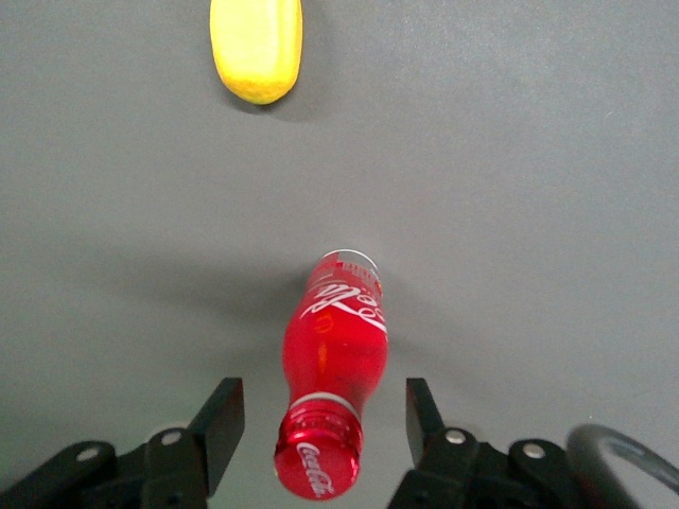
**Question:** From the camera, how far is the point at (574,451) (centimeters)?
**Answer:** About 32.9 centimeters

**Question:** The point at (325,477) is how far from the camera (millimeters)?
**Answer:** About 119 millimeters

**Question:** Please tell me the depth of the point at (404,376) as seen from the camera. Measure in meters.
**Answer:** About 0.318 meters

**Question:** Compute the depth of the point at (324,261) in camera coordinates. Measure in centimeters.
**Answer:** About 27.6 centimeters

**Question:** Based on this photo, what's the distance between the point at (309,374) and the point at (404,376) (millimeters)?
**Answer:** About 191 millimeters

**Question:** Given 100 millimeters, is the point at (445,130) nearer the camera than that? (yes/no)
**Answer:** No

